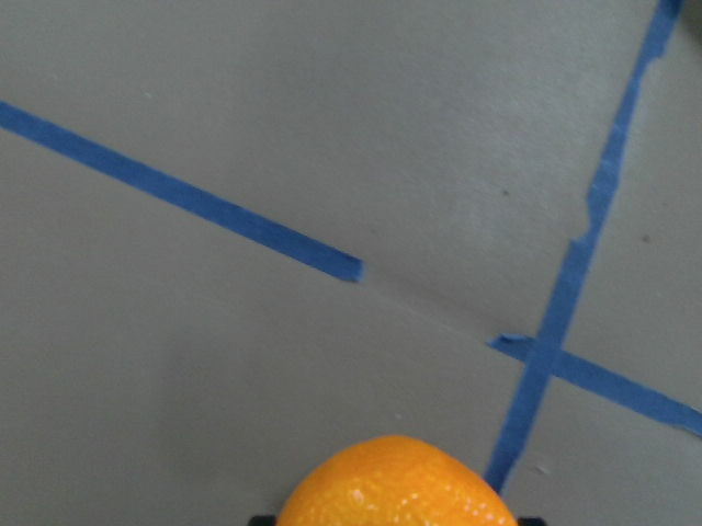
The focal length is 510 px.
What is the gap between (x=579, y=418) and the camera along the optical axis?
0.18 meters

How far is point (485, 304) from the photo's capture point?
18.5 centimetres

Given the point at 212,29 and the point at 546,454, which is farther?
the point at 212,29

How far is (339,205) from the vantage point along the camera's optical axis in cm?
19.1

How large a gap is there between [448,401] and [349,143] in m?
0.10

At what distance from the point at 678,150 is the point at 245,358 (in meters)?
0.18

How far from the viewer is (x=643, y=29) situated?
20.5 centimetres

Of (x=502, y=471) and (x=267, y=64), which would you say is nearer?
(x=502, y=471)

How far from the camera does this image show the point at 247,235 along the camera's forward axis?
0.618ft

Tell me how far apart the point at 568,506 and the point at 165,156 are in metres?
0.19

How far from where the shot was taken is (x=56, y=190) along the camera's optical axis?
0.625ft

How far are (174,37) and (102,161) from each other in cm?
5.7

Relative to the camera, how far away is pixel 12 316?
18.2cm

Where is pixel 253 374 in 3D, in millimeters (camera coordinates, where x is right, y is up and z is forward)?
(-35, -40, 180)

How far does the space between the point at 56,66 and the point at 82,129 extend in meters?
0.03

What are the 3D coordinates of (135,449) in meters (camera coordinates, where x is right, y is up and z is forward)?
(-0.075, -0.065, 0.175)

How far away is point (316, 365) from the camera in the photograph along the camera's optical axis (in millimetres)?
180

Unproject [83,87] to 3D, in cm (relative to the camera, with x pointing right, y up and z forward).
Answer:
(-10.5, 6.8, 19.8)

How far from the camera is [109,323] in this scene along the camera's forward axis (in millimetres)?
182

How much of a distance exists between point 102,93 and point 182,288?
0.277 feet

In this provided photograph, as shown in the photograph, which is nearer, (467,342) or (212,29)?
(467,342)
